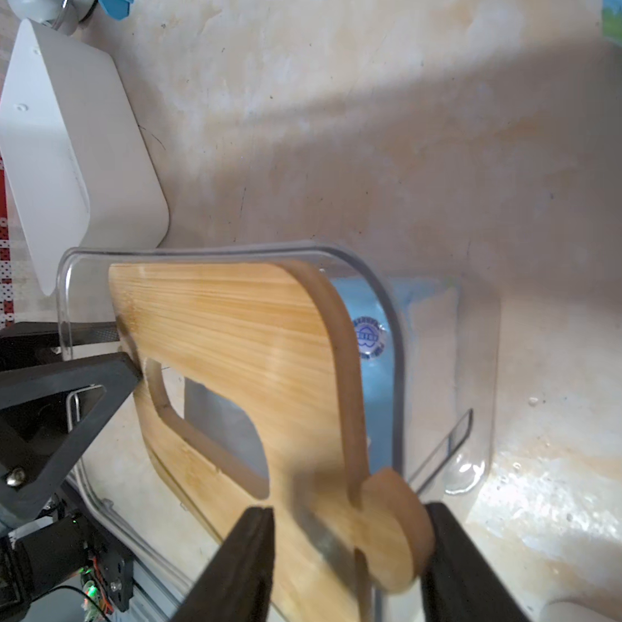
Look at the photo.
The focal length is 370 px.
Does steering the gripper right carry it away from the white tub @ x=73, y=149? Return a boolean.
true
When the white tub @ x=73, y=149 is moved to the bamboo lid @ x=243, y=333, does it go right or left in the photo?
right
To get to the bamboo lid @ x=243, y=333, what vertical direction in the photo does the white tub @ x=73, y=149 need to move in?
down
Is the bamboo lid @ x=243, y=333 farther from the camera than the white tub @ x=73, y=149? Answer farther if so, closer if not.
closer
